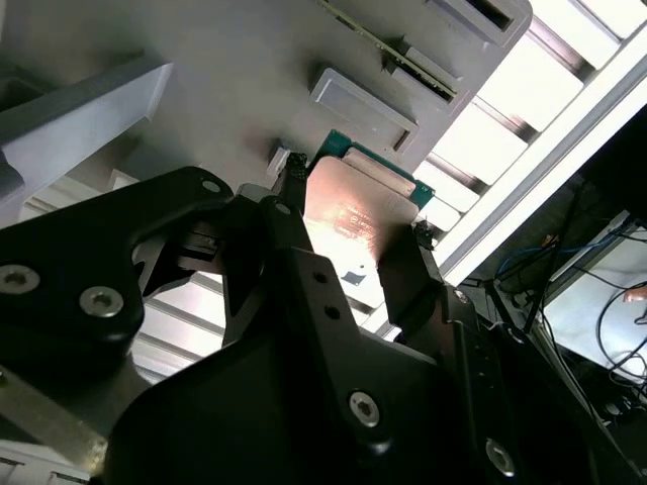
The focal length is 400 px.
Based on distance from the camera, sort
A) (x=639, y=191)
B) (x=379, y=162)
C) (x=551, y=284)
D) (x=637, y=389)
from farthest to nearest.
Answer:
1. (x=637, y=389)
2. (x=551, y=284)
3. (x=639, y=191)
4. (x=379, y=162)

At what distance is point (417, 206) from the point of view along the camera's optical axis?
0.144m

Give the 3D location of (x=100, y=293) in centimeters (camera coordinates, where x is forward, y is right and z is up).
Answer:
(6.5, -3.6, -0.9)

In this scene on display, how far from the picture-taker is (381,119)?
206mm

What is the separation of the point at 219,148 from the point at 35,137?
0.118m

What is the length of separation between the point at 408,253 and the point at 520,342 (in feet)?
0.156

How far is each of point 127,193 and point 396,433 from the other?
0.244 feet

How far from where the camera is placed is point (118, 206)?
0.085 meters

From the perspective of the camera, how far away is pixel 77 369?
0.197 ft

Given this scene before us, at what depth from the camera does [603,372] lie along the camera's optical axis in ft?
4.932

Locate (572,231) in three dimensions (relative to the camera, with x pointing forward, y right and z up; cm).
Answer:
(121.0, 76.4, 2.7)

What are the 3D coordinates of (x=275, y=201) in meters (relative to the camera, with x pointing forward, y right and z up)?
(0.112, -0.013, 0.011)

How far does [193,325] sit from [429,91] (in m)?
0.239

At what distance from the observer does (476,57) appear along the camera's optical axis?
19.8 cm

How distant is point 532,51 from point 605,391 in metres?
1.837

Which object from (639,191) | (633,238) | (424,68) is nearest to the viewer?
(424,68)

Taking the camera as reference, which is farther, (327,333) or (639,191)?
(639,191)

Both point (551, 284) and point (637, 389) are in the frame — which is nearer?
point (551, 284)

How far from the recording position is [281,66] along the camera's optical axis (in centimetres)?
20.3

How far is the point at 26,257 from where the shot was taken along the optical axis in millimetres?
65

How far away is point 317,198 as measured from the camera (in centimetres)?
14.2

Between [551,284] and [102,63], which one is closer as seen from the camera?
[102,63]

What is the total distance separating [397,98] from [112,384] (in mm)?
191
